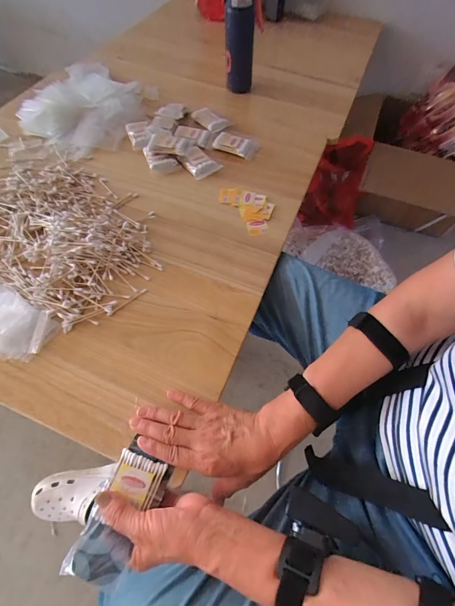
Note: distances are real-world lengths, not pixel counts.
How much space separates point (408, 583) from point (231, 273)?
0.417 m

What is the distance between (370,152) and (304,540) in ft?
3.721

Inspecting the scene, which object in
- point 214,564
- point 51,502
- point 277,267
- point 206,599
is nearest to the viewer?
point 214,564

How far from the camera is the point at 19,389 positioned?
0.415 m

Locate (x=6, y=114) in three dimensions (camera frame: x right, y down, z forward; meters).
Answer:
(-0.519, -0.444, 0.728)

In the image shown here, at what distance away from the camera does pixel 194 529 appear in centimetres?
30.2

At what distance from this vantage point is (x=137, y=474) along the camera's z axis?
0.361 meters

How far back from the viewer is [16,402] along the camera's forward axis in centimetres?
40.6

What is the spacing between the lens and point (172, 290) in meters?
0.507

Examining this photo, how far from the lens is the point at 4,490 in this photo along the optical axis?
0.799m

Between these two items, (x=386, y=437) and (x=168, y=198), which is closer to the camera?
(x=386, y=437)

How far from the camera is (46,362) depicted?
1.430 ft

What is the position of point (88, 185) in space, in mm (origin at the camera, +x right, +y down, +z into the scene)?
(-277, -236, 619)

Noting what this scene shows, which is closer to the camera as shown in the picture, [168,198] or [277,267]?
[277,267]

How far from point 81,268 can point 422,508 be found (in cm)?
52.4

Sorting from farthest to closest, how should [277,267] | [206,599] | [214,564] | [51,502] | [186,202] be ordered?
[51,502] → [186,202] → [277,267] → [206,599] → [214,564]

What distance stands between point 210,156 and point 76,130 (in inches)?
12.20

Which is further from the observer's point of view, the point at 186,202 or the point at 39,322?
the point at 186,202

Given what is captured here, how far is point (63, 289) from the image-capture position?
481 millimetres

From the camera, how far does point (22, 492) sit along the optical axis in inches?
31.43

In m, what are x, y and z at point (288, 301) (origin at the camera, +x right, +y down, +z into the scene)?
(0.100, -0.003, 0.510)

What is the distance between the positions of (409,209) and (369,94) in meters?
0.439

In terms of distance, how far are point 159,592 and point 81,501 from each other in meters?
0.435
